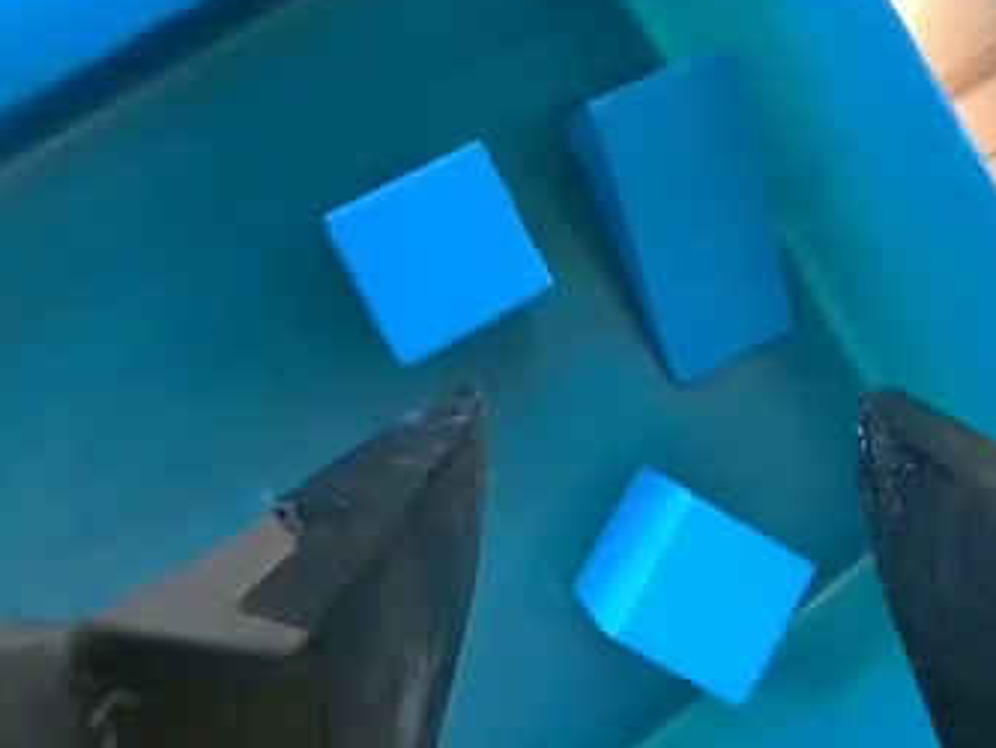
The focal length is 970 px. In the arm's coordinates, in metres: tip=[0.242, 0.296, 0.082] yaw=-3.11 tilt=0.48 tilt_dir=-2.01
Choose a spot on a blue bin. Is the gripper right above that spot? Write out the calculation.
Blue bin: pixel (13, 348)
Where the gripper would land: (549, 396)
Offset right in the image ≈ -0.101 m
Offset up in the image ≈ 0.010 m
Image right, in the arm's axes = (cos(yaw), sin(yaw)) = (cos(-3.11), sin(-3.11)) = (-1.000, -0.032)
Image up, in the arm's axes = (-sin(yaw), cos(yaw)) = (0.032, -1.000)
Move = offset right × image right + offset up × image up = -0.101 × (-1.000, -0.032) + 0.010 × (0.032, -1.000) = (0.101, -0.007) m
New position = tip + move = (0.242, 0.296) + (0.101, -0.007) = (0.343, 0.289) m
Length of the move = √(0.101² + (-0.007)²) = 0.101 m
Lined up (within 0.02 m)? 0.101 ≥ 0.02, so no
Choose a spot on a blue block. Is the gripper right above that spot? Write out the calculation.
Blue block: pixel (692, 587)
Where the gripper would land: (549, 396)
Offset right in the image ≈ 0.022 m
Offset up in the image ≈ -0.034 m
Image right, in the arm's axes = (cos(yaw), sin(yaw)) = (cos(-3.11), sin(-3.11)) = (-1.000, -0.032)
Image up, in the arm's axes = (-sin(yaw), cos(yaw)) = (0.032, -1.000)
Move = offset right × image right + offset up × image up = 0.022 × (-1.000, -0.032) + (-0.034) × (0.032, -1.000) = (-0.023, 0.033) m
New position = tip + move = (0.242, 0.296) + (-0.023, 0.033) = (0.219, 0.329) m
Length of the move = √((-0.023)² + 0.033²) = 0.040 m
Lined up (within 0.02 m)? 0.040 ≥ 0.02, so no
